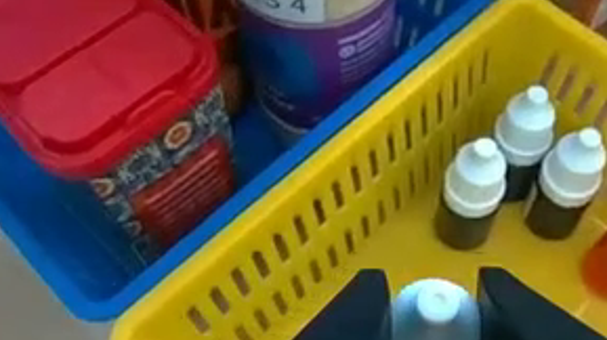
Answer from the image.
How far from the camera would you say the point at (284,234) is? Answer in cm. 18.0 cm.
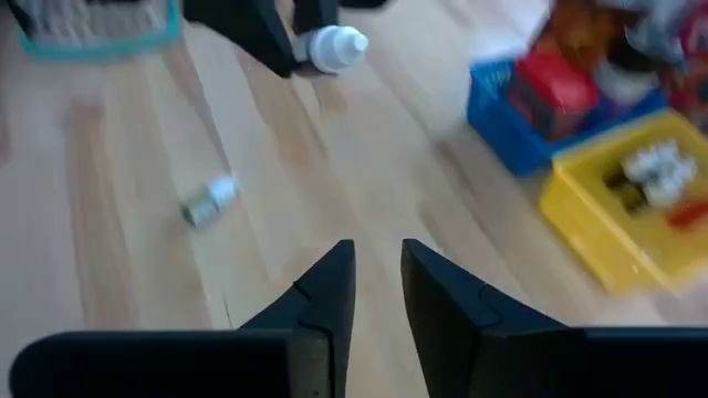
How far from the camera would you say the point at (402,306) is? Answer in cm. 26.3 cm.
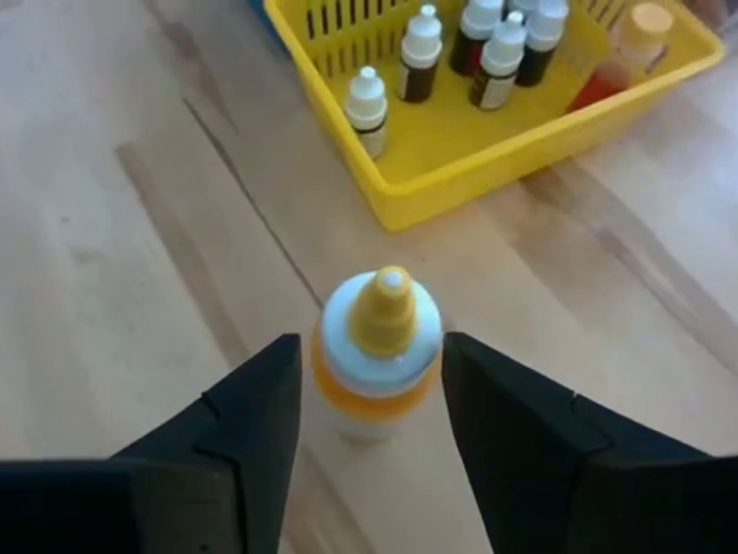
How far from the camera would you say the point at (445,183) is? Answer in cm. 18.6 cm.
